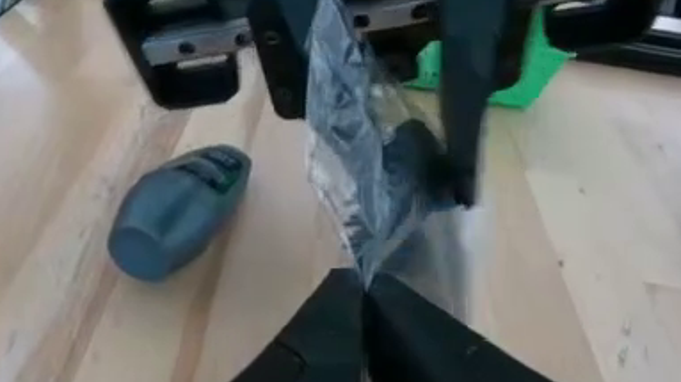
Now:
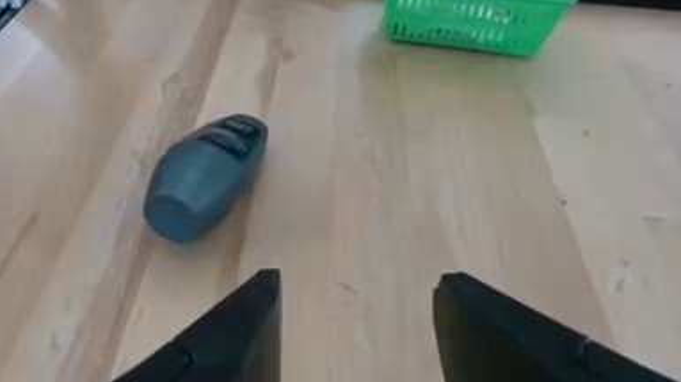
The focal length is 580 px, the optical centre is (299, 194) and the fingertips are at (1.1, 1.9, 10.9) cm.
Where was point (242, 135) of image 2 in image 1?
[223, 168]
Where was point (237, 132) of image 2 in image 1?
[218, 163]
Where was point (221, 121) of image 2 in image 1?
[203, 151]
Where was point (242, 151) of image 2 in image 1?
[223, 185]
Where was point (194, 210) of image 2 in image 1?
[164, 246]
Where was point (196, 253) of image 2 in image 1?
[162, 294]
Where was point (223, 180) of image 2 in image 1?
[199, 215]
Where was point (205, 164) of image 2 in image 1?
[181, 196]
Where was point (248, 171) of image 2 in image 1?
[226, 207]
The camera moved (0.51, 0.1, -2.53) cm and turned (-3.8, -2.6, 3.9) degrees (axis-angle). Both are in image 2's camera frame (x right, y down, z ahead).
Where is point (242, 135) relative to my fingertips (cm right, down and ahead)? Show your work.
Match in image 1: (223, 168)
Lens distortion: small
With the camera's turn undone = (223, 168) rotated by (3.8, 2.6, -3.9) degrees = (246, 134)
Shift in x = 246 − 242 = 4 px, too small to triangulate
Estimated depth ≈ 32.3 cm
Right of the camera = (x − centre x) × depth / focal length = (242 − 299) × 32.3 / 580 = -3.2 cm
Down from the camera = (y − centre y) × depth / focal length = (135 − 194) × 32.3 / 580 = -3.3 cm
From the fingertips = (right, down, depth) − fingertips = (-3.2, -3.3, 32.3) − (1.1, 1.9, 10.9) = (-4.3, -5.2, 21.4) cm
Would closing now pinch that exact spot? no
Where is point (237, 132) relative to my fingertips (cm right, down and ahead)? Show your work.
Match in image 1: (218, 163)
Lens distortion: small
With the camera's turn undone = (218, 163) rotated by (3.8, 2.6, -3.9) degrees = (241, 129)
Shift in x = 241 − 237 = 4 px, too small to triangulate
Estimated depth ≈ 32.4 cm
Right of the camera = (x − centre x) × depth / focal length = (237 − 299) × 32.4 / 580 = -3.5 cm
Down from the camera = (y − centre y) × depth / focal length = (132 − 194) × 32.4 / 580 = -3.5 cm
From the fingertips = (right, down, depth) − fingertips = (-3.5, -3.5, 32.4) − (1.1, 1.9, 10.9) = (-4.6, -5.4, 21.5) cm
Would closing now pinch that exact spot? no
